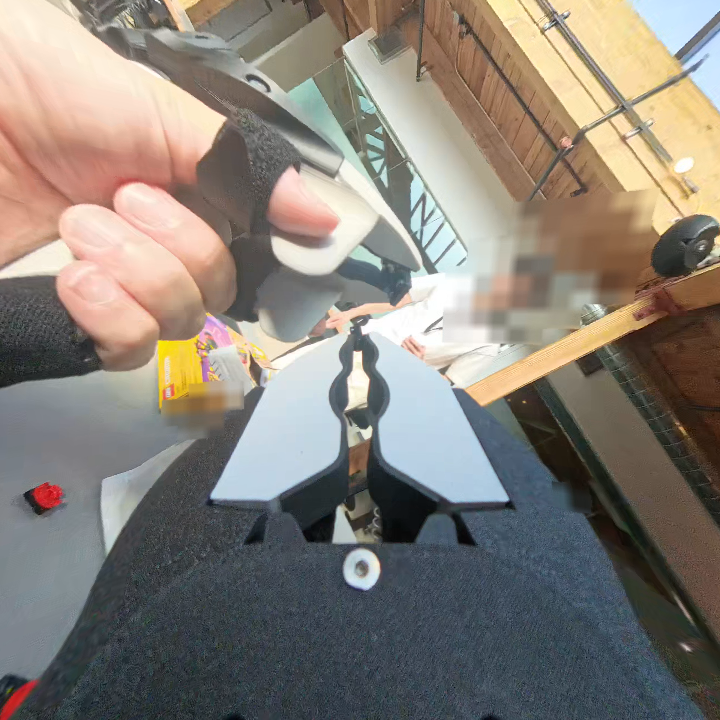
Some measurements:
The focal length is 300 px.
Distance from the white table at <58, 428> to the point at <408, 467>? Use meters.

about 0.27 m

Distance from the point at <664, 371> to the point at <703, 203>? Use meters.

about 1.82 m

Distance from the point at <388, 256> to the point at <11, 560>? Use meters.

about 0.26 m

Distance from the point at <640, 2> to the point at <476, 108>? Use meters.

about 1.59 m

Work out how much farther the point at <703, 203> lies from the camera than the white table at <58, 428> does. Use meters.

about 2.07 m

